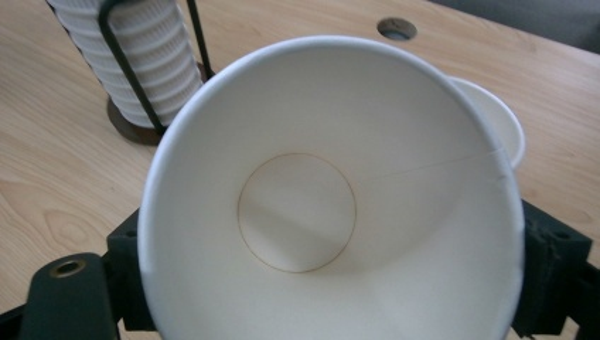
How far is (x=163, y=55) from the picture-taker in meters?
0.221

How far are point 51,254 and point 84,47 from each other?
0.149 m

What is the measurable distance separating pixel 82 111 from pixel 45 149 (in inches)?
1.91

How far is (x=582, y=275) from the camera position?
2.49 inches

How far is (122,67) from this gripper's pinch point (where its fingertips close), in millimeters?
176

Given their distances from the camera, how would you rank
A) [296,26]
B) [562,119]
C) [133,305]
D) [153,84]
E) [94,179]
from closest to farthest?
[133,305], [153,84], [94,179], [562,119], [296,26]

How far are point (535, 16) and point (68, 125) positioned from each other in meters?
1.947

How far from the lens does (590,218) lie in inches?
9.71

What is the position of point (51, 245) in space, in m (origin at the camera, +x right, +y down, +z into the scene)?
(-0.182, 0.056, 0.224)

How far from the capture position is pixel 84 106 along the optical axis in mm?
297

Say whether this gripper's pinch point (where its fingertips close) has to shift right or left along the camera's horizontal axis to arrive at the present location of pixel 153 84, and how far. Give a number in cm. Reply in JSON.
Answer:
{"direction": "left", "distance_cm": 11.9}

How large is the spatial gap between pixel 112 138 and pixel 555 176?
1.300ft

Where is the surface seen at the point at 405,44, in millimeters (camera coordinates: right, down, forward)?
(126, -148, 363)

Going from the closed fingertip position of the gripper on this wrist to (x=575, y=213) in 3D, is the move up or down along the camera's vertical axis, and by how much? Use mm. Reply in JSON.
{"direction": "down", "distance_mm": 29}

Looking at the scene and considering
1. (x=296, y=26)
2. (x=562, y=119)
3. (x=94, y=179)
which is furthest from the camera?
(x=296, y=26)

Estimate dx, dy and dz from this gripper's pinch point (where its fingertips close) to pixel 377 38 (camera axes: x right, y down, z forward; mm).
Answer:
(84, -163, 255)

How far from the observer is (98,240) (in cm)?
22.7

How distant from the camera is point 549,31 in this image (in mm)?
1417

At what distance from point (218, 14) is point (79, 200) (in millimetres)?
271

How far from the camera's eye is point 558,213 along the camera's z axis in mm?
248

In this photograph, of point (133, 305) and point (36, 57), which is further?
point (36, 57)

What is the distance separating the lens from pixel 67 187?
9.84 inches

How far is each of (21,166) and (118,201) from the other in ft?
0.317

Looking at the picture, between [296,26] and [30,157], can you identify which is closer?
[30,157]

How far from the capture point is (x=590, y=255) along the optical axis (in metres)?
0.230

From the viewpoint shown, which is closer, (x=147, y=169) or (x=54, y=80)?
(x=147, y=169)

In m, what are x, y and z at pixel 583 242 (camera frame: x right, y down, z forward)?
(0.057, 0.015, 0.061)
